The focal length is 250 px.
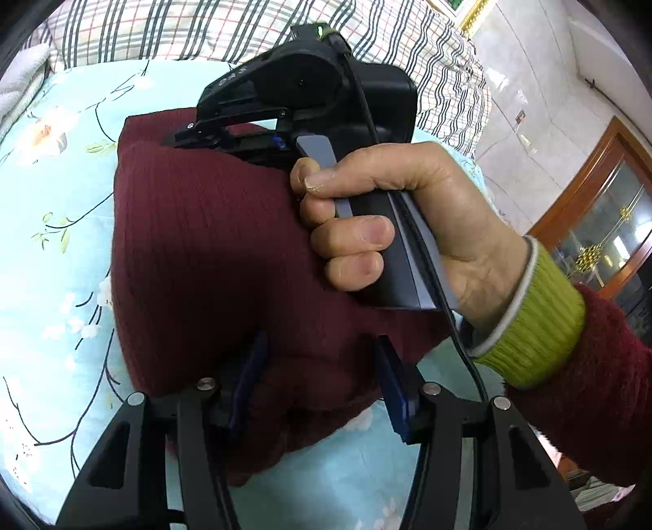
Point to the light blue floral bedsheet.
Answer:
(53,228)

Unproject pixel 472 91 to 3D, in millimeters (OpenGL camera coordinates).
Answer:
(500, 602, -554)

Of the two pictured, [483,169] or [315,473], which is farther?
[483,169]

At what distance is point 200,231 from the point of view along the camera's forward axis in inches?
3.80

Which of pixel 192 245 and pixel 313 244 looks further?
pixel 313 244

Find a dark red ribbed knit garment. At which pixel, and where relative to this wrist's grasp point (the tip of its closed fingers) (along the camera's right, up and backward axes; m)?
(203, 253), offset (-0.048, 0.043, 0.036)

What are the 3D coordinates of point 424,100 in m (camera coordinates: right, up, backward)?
(0.279, 0.468, -0.520)

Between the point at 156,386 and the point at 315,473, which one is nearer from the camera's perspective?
the point at 156,386

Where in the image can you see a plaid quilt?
(183, 29)

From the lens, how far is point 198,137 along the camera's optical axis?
120 millimetres

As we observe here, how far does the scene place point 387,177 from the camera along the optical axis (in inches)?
4.00

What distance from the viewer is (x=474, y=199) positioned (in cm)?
9.5

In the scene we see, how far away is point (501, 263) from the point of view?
10.3cm

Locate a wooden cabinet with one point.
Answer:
[611,212]

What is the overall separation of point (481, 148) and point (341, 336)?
4.862 feet

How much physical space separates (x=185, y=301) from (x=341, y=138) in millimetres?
106

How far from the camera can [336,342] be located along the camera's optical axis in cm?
11.4

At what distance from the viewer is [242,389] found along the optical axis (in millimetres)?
75

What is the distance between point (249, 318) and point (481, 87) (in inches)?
39.13

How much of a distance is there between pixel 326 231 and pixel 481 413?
99 mm

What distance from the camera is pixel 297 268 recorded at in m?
0.12
